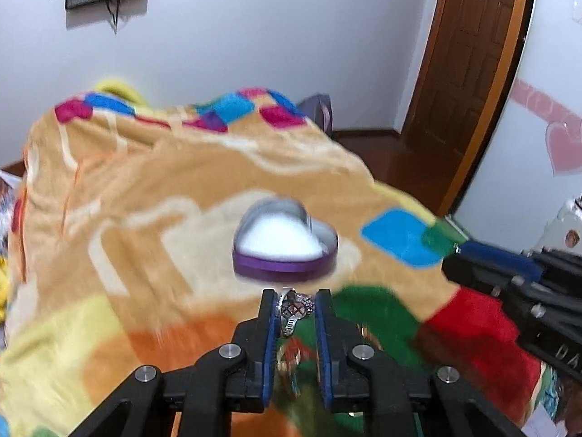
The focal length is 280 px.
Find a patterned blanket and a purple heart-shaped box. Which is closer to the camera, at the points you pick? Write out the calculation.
Patterned blanket: pixel (153, 190), depth ≈ 30.9 cm
Purple heart-shaped box: pixel (284, 238), depth ≈ 28.0 cm
Comparison: 28.0 < 30.9
Closer: purple heart-shaped box
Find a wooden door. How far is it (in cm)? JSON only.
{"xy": [470, 36], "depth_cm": 125.8}
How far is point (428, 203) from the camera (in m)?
1.549
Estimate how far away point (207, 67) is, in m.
1.212
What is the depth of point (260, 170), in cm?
37.4
